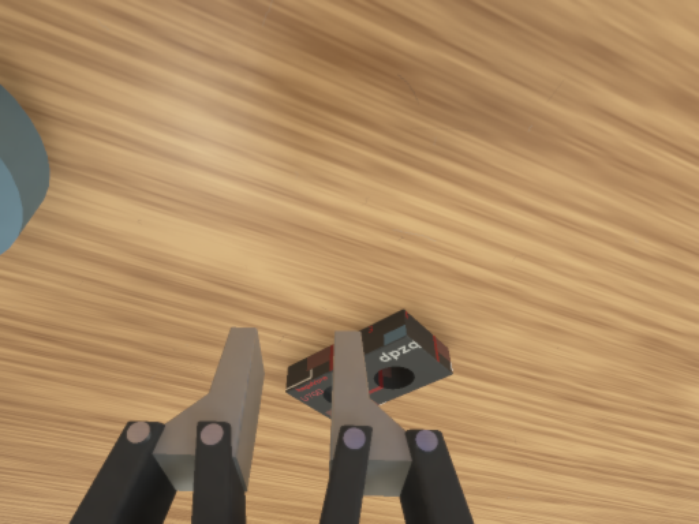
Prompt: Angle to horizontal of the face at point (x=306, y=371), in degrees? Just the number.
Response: 90

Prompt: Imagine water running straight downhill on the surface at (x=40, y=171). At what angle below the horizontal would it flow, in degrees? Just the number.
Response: 90

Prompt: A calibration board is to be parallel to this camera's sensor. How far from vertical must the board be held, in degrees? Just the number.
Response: 46

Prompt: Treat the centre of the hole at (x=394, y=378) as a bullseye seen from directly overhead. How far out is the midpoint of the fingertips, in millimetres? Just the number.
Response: 83

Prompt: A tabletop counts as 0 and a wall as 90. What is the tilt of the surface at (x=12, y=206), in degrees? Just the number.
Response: 0

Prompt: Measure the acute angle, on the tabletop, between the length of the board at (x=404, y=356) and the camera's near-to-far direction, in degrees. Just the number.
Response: 52

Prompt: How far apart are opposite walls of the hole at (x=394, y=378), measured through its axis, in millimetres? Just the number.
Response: 18

